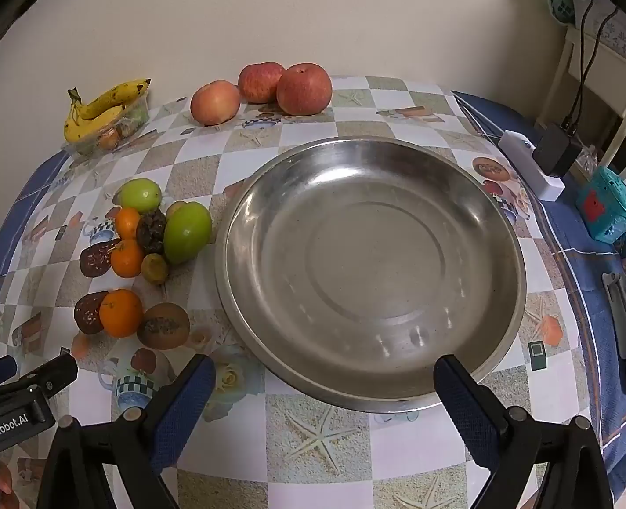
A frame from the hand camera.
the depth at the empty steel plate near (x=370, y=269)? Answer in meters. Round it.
0.20 m
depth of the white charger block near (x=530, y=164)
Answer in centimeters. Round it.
25 cm
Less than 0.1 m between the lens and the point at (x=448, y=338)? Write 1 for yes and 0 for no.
0
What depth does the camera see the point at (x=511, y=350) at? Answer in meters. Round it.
0.15 m
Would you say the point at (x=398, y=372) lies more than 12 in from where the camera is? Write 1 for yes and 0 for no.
0
